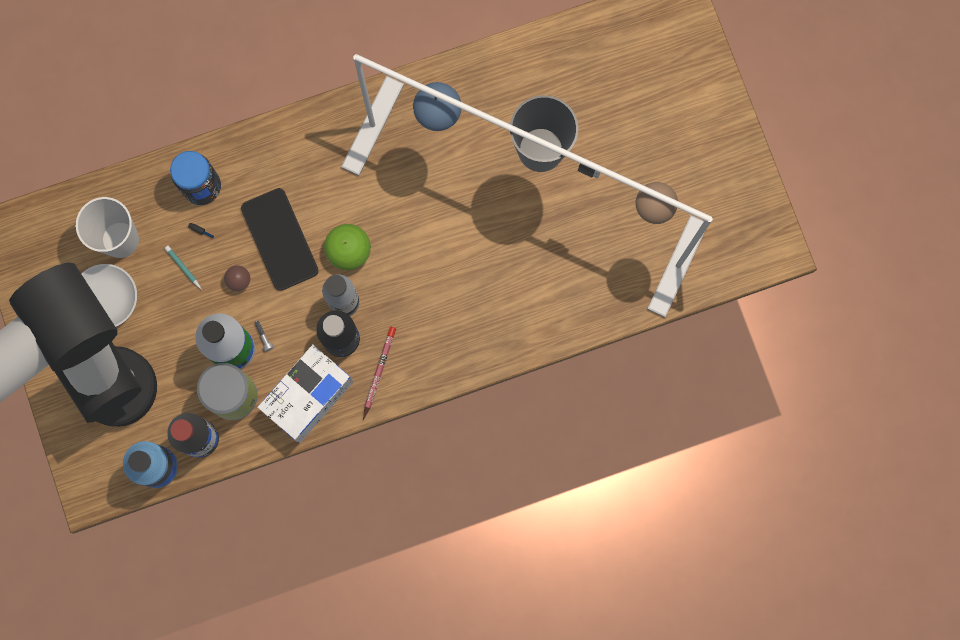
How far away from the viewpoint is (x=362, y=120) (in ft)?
8.341

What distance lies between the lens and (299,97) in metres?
3.493

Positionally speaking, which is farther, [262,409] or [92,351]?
[262,409]

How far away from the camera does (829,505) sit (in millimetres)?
3365

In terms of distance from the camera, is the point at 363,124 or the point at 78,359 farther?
the point at 363,124

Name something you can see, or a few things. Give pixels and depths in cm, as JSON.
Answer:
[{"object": "bottle", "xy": [340, 294], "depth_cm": 235.1}, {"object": "can", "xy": [227, 391], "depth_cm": 236.9}]

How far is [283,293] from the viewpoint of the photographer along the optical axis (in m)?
2.502

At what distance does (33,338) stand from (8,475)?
4.978 ft

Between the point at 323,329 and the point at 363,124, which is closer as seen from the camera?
the point at 323,329

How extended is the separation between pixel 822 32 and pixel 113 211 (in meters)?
1.721

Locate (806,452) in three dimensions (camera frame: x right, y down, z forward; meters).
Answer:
(0.672, 0.273, 3.382)

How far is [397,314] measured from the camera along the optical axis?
2.497 metres

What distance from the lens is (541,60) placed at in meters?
2.557

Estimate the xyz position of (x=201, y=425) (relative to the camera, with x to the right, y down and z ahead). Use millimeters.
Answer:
(-399, 151, 2353)

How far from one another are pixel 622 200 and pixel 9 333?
0.982m

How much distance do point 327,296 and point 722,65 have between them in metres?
0.721

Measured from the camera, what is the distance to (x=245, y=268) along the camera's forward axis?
2483mm

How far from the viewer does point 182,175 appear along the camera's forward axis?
241.5 centimetres
